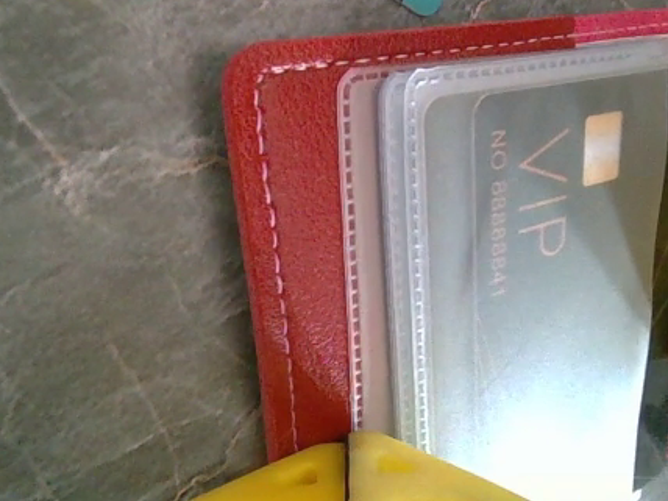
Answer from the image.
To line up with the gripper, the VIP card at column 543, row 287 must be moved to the left in this image.
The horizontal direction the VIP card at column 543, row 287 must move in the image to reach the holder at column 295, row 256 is left.
